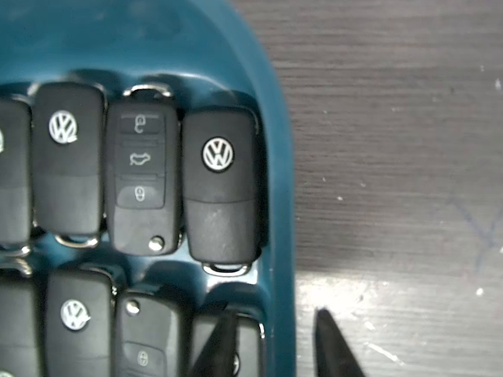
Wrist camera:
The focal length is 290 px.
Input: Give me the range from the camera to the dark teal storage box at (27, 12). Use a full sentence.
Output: The camera sees the dark teal storage box at a depth of 92 millimetres.
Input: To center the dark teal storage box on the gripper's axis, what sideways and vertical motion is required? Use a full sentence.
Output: To face the dark teal storage box head-on, the hand should translate 82 millimetres left and 85 millimetres up.
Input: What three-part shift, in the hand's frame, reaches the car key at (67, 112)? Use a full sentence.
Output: From the current fingertip position, the car key at (67, 112) is reached by moving 87 millimetres left, 51 millimetres up and 47 millimetres forward.
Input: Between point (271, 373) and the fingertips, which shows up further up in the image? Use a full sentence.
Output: In the image, the fingertips appear further up.
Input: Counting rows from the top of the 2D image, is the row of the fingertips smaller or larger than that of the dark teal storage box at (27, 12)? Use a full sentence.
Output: The row number is larger for the fingertips.
